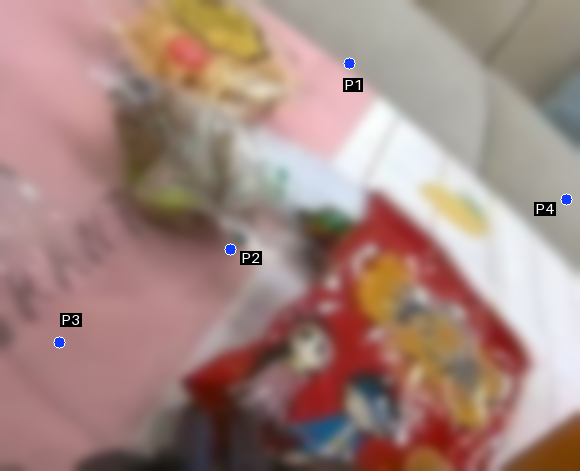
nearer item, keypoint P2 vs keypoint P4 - Keypoint P2
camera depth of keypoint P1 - 55 cm
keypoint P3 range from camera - 16 cm
